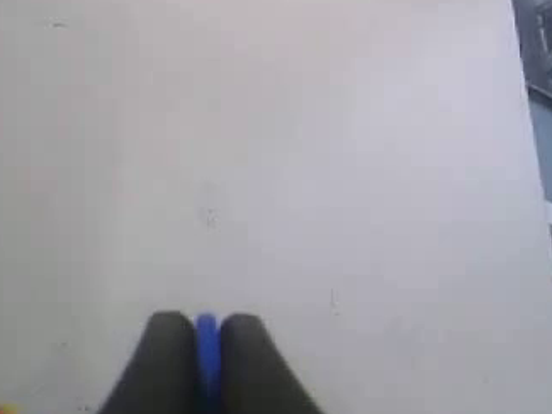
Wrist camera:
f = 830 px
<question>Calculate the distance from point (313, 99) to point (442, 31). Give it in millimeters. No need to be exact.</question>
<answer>134 mm</answer>
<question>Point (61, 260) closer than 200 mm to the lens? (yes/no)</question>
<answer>no</answer>
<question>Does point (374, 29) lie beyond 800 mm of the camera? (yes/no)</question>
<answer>no</answer>
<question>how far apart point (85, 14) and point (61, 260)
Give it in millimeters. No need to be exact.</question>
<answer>114 mm</answer>
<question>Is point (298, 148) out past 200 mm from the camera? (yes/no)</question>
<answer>yes</answer>
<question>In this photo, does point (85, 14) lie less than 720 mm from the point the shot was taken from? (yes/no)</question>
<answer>yes</answer>
